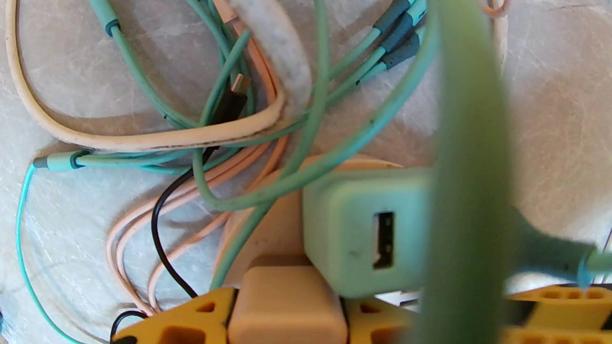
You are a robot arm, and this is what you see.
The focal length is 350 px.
If a second camera were placed far out along the first camera's view direction, facing back at it, which object would it see as more distant, the peach cube plug at (286,315) or the socket at (280,238)?
the peach cube plug

Would the socket at (280,238) need a longer hook than the teal USB plug at (362,233) to pull it in to the camera?
yes

